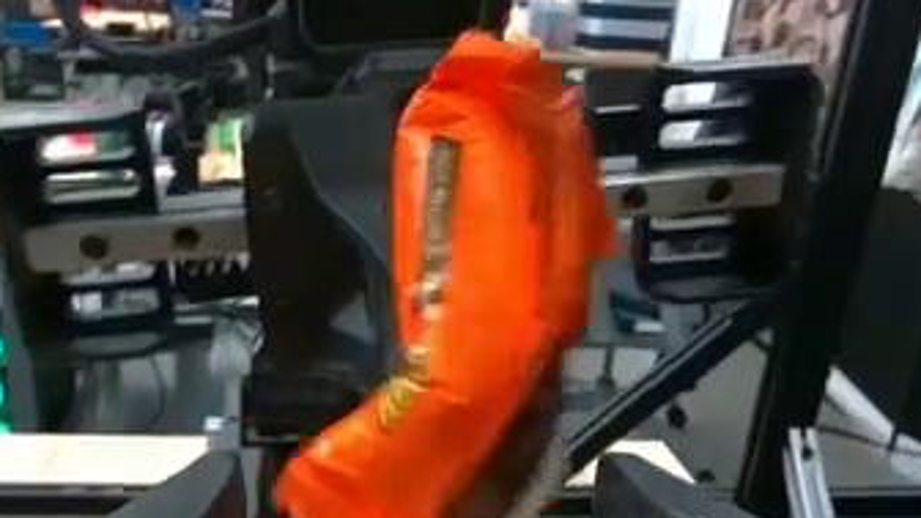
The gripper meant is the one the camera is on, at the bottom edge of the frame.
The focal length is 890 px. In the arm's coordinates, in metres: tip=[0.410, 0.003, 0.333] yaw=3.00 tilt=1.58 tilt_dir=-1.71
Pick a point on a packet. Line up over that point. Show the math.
Packet: pixel (453, 286)
Going straight down, the gripper lands: below the image
Error right in the image: about 0.003 m
Error up in the image: about 0.021 m
Image right, in the arm's axes = (cos(yaw), sin(yaw)) = (cos(3.00), sin(3.00)) = (-0.990, 0.141)
Image up, in the arm's axes = (-sin(yaw), cos(yaw)) = (-0.141, -0.990)
Move = error right * image right + error up * image up = 0.003 * (-0.990, 0.141) + 0.021 * (-0.141, -0.990) = (-0.006, -0.020) m
Goal = tip + move = (0.410, 0.003) + (-0.006, -0.020) = (0.404, -0.017) m
Length of the move = sqrt((-0.006)^2 + (-0.020)^2) = 0.021 m
Lined up before moving (within 0.02 m)? 0.021 >= 0.02, so no
